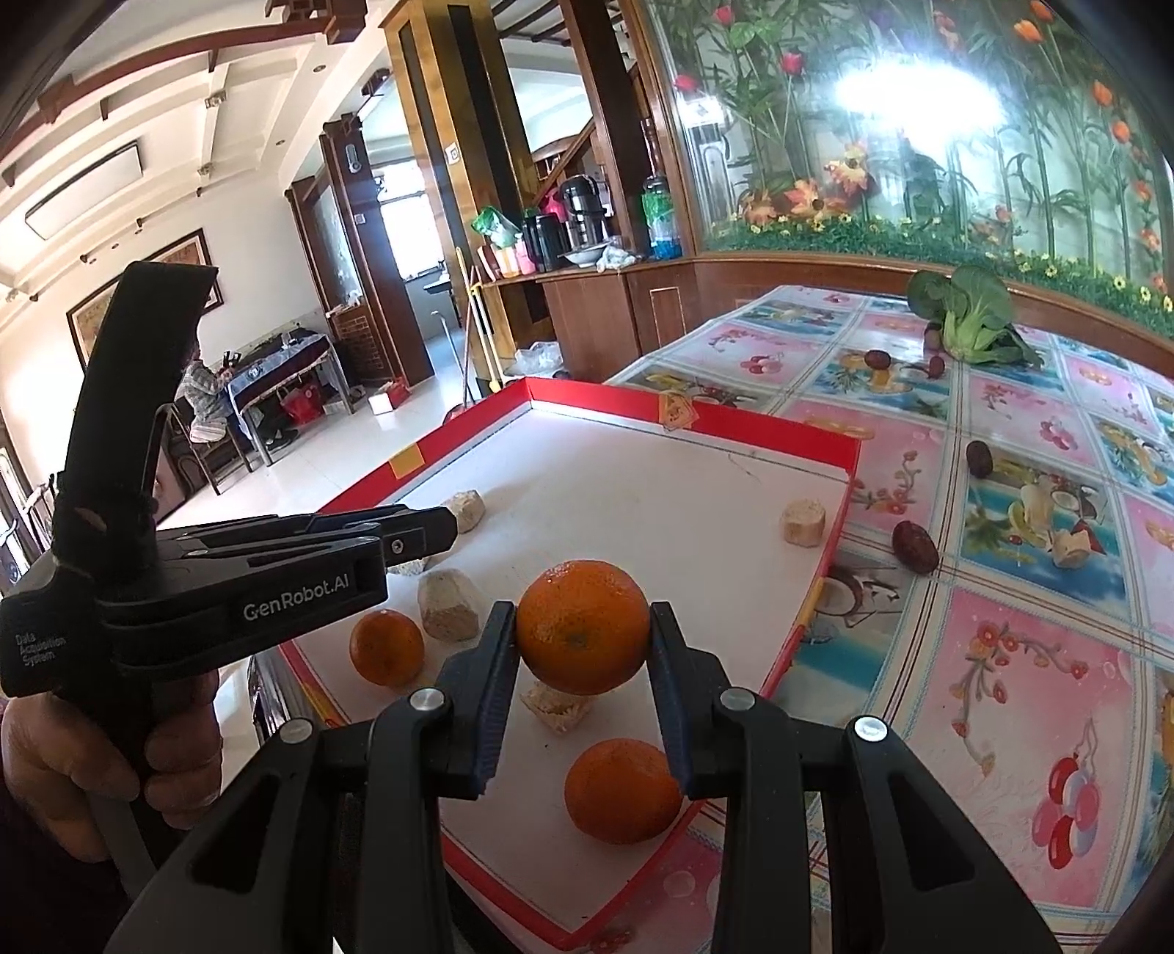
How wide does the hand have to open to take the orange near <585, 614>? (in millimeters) 33
